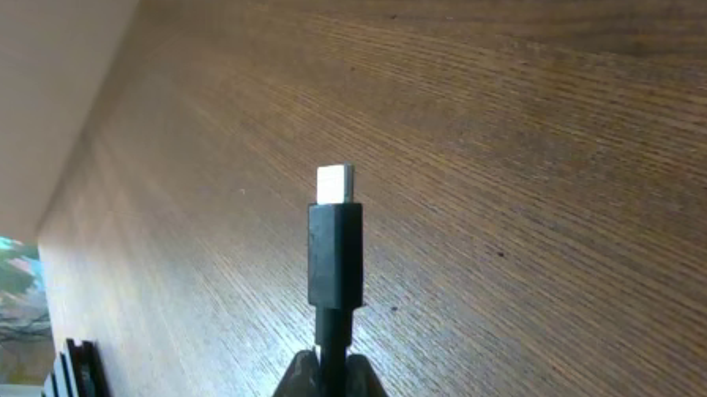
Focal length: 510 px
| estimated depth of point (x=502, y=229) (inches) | 7.2 |
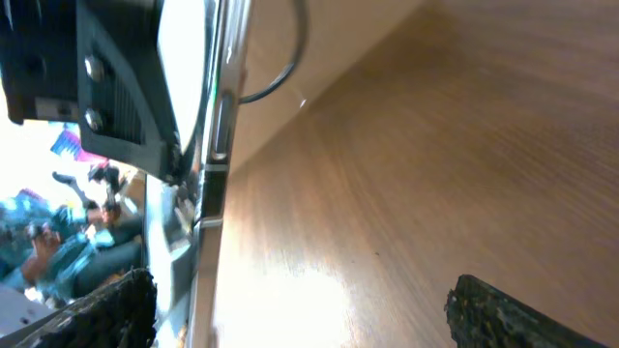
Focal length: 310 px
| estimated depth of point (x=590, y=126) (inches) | 11.6 |
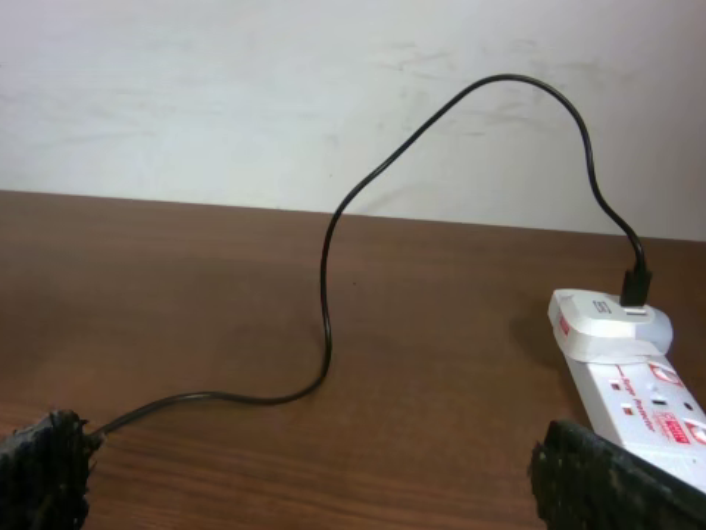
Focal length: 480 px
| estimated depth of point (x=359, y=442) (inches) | 12.2 |
